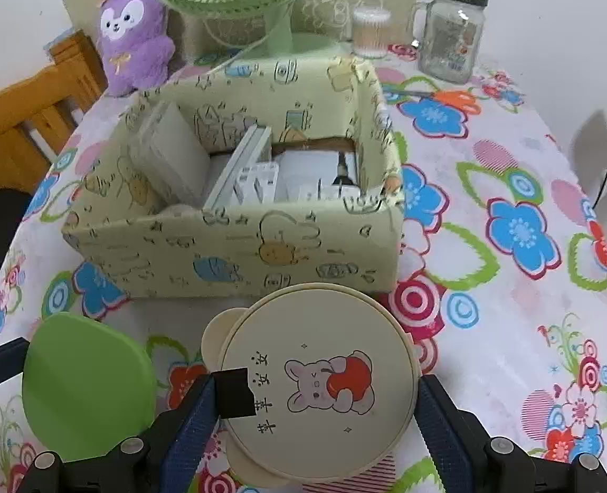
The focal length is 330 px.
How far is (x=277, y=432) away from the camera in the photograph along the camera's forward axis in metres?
0.10

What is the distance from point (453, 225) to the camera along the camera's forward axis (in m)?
0.25

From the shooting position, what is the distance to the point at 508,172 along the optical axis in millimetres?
285

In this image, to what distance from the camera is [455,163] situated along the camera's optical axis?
11.51 inches

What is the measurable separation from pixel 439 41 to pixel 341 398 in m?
0.44

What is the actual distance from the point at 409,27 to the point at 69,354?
23.93 inches

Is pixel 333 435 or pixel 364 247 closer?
pixel 333 435

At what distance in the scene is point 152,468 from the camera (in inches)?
2.32

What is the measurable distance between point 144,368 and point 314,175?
0.21 meters

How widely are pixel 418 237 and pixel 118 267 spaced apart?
0.22m

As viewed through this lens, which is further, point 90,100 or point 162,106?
point 90,100

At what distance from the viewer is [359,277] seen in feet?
0.63

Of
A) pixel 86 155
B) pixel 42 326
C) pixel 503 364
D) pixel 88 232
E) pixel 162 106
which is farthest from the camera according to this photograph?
pixel 86 155

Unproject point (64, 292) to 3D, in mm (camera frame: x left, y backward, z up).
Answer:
(234, -253, -34)

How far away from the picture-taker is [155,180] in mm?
238

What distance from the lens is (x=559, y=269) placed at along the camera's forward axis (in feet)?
0.73

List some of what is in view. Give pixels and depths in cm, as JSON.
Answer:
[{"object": "cream lid", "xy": [316, 384], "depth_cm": 10.6}, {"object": "green lid", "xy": [88, 388], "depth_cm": 10.9}]

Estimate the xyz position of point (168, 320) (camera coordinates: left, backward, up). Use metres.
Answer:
(0.103, -0.227, -0.053)
